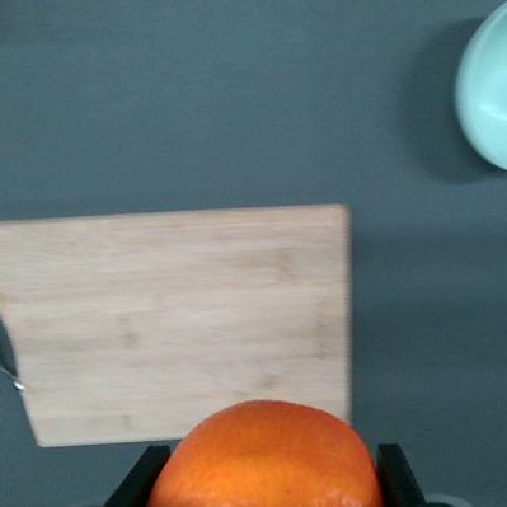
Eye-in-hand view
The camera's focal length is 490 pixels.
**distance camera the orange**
around 0.118 meters

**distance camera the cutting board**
around 0.473 meters

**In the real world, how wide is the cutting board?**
around 0.328 meters

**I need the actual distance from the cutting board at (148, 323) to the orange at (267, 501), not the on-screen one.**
around 0.383 meters

